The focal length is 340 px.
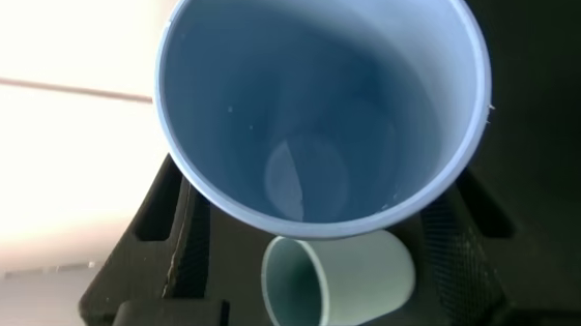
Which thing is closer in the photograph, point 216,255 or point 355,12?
point 355,12

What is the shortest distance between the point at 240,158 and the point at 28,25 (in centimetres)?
36.4

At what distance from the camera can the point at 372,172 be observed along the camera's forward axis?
13.3cm

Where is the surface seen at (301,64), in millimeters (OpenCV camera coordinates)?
(4, -36, 122)

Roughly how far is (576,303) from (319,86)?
0.098 m

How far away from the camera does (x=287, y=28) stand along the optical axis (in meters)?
0.107

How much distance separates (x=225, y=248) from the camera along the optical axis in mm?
546

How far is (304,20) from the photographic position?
105 mm

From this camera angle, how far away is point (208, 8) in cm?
8.6

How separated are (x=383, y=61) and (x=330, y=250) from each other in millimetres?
143

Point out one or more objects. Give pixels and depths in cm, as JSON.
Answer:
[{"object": "tumbler", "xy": [338, 277], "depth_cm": 21.3}]

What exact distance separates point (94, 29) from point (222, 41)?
1.184 ft

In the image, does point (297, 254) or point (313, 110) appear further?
point (297, 254)

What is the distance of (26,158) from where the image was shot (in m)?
0.467

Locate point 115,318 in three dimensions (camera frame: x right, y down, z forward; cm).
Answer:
(-3.5, 3.1, 6.6)

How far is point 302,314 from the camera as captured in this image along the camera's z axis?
0.841 feet

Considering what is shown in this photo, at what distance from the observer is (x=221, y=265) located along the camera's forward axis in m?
0.560
